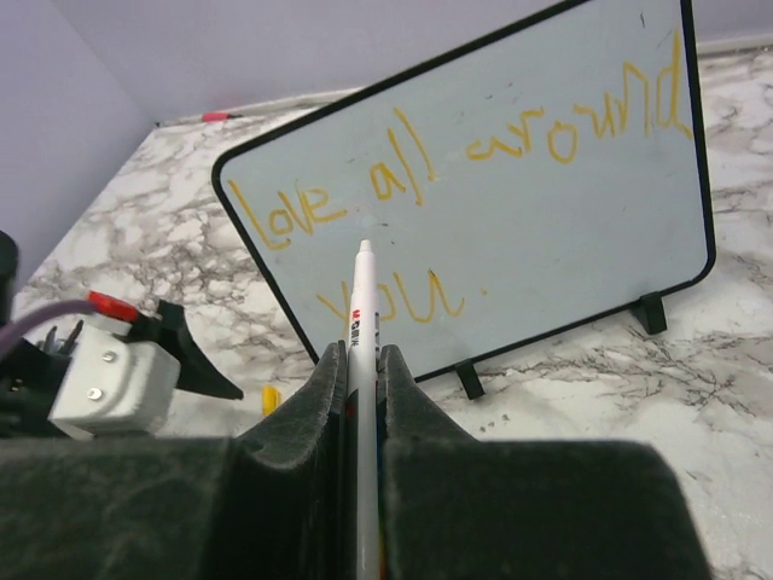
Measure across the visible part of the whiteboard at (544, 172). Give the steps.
Physical size ~ 29.6 cm
Edge pixels: (262, 272), (701, 117)
Apparent size = sqrt((701 - 262)**2 + (272 - 117)**2) = 466 px
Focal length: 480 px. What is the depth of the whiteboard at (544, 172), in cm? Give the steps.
Distance from the camera = focal length * physical size / apparent size = 480 * 29.6 / 466 = 30.5 cm
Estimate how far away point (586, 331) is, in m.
0.368
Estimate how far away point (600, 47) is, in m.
0.268
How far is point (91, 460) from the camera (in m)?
0.034
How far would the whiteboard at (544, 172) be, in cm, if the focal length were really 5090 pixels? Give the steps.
Distance from the camera = focal length * physical size / apparent size = 5090 * 29.6 / 466 = 323.3 cm
